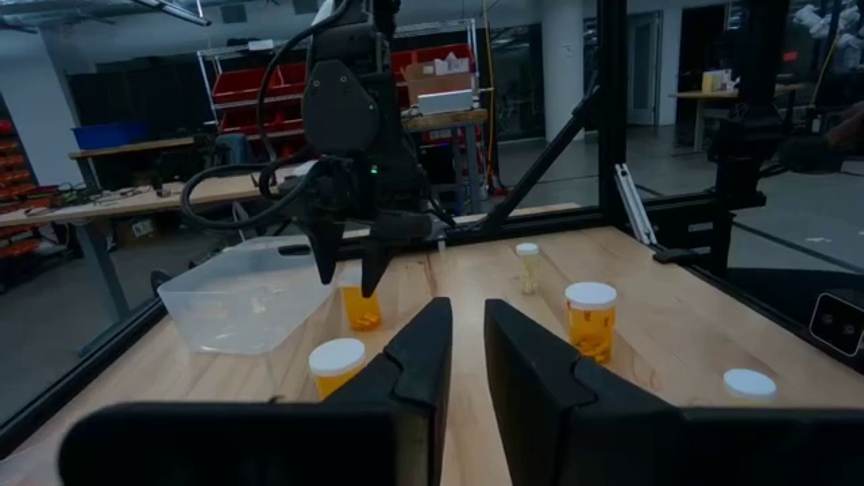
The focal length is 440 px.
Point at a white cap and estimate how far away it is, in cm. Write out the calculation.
Location: (338, 357)
Endpoints: (309, 357), (363, 357)
Size in pixels = 363 - 309 = 54 px
Physical size ~ 4.5 cm
Distance from the camera = focal length * physical size / size in pixels = 440 * 4.5 / 54 = 36.7 cm
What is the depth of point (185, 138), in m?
4.272
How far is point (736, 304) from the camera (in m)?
0.479
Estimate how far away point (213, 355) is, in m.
0.503
